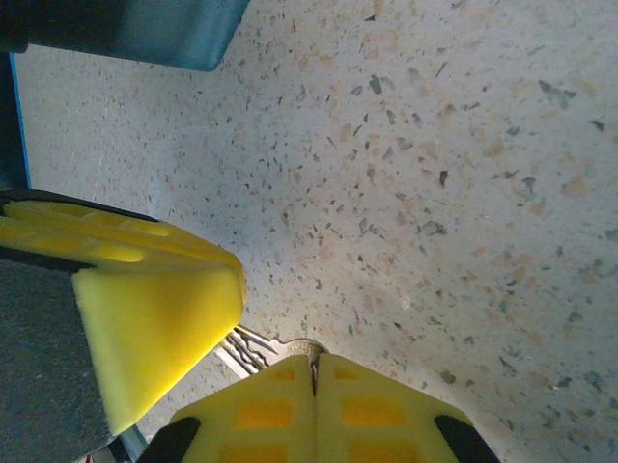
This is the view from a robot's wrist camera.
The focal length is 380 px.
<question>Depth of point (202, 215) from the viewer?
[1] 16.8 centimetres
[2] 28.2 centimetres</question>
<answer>[1]</answer>
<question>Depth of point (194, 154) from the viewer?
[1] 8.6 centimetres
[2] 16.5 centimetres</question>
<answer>[2]</answer>
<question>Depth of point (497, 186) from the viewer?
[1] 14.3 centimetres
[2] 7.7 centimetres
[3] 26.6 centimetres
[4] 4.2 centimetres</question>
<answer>[2]</answer>
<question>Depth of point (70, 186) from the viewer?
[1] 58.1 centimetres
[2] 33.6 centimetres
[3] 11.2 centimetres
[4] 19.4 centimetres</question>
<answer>[2]</answer>
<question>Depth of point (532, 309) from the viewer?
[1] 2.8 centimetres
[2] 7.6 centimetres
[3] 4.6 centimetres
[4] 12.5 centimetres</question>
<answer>[2]</answer>
